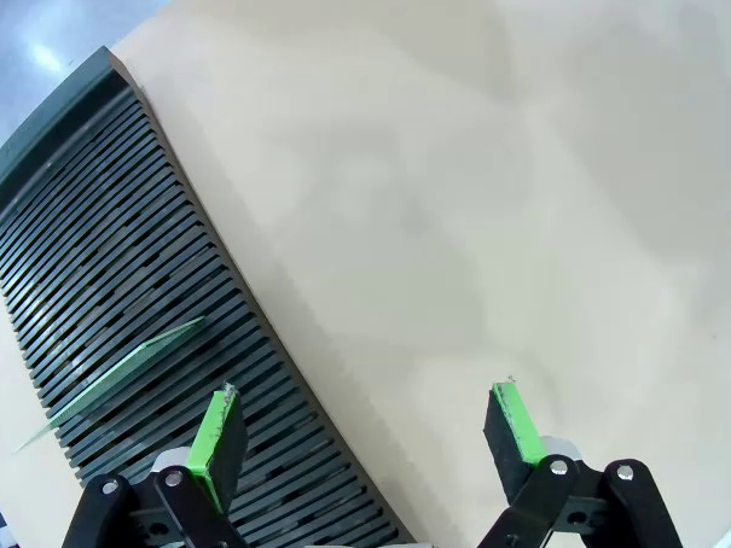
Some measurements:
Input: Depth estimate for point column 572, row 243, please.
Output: 24.1 cm.
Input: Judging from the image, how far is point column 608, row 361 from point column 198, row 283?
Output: 24.5 cm.
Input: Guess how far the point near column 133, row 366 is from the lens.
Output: 23.3 cm.
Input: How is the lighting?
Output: The scene is brightly lit, with soft shadows falling on the pale surface.
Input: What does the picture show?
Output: It shows an open gripper with green pads near a dark slotted rack holding a thin green panel.
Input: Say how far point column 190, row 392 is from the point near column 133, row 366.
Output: 4.0 cm.
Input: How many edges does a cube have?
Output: Twelve edges
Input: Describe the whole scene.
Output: A dark slotted rack lies at an angle on a pale surface, with a thin green panel standing in one of its slots. Two black gripper fingers with bright green pads reach in from the bottom edge. The rest of the pale surface is mostly empty, with soft shadows across it.
